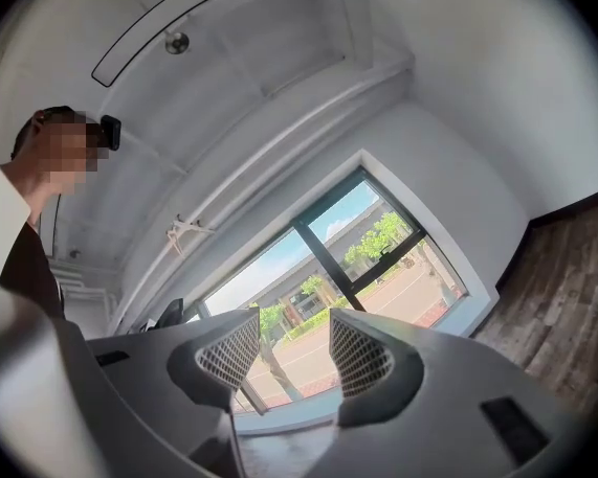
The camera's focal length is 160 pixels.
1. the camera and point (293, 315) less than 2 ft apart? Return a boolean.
false
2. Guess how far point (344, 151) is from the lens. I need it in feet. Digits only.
4.1
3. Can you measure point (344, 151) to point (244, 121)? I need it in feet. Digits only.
4.0
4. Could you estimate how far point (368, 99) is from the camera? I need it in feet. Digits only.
3.3
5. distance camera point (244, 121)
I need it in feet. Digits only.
5.0
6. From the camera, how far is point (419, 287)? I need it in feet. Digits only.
4.1
